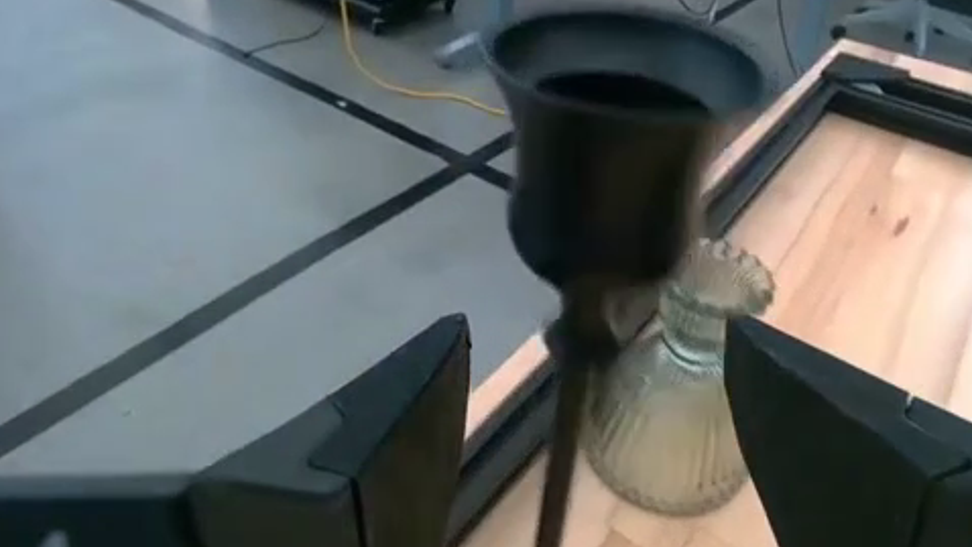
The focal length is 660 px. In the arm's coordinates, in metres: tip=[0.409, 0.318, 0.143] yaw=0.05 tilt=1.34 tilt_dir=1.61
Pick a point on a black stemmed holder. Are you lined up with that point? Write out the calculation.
Black stemmed holder: at (617, 129)
Where the gripper would land if lowered vertically: (603, 350)
Gap right in the image ≈ -0.005 m (measured parallel to the ground, though from here the point appears right of the landing spot)
Gap up in the image ≈ -0.018 m (measured parallel to the ground, though from here the point appears above the landing spot)
Image right, in the arm's axes = (cos(yaw), sin(yaw)) = (cos(0.05), sin(0.05)) = (0.999, 0.050)
Image up, in the arm's axes = (-sin(yaw), cos(yaw)) = (-0.050, 0.999)
Move = gap right · image right + gap up · image up = -0.005 · (0.999, 0.050) + (-0.018) · (-0.050, 0.999) = (-0.004, -0.018) m
Goal = tip + move = (0.409, 0.318) + (-0.004, -0.018) = (0.405, 0.300) m
Length of the move = √((-0.004)² + (-0.018)²) = 0.018 m
Lined up (within 0.02 m)? 0.018 < 0.02, so yes
